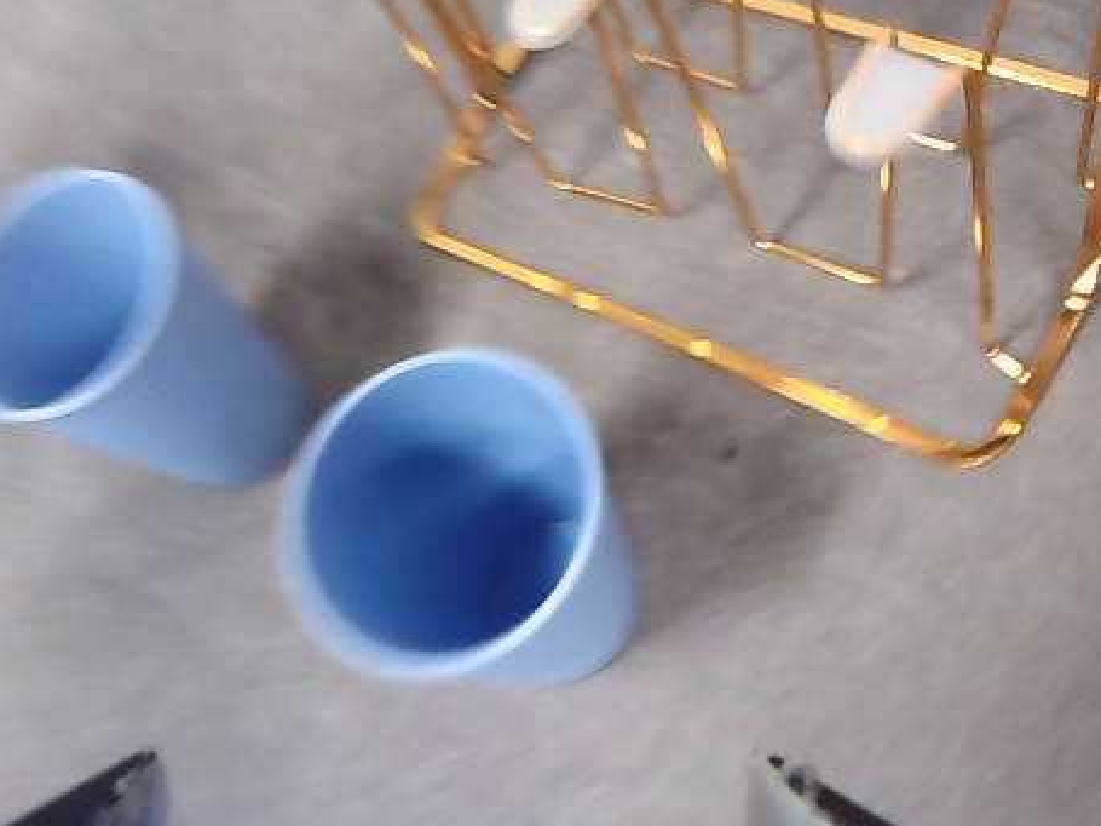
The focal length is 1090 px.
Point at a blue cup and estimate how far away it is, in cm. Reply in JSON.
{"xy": [88, 330], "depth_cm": 38.4}
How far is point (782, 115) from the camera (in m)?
0.379
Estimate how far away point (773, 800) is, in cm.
11.1
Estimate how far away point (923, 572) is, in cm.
32.6
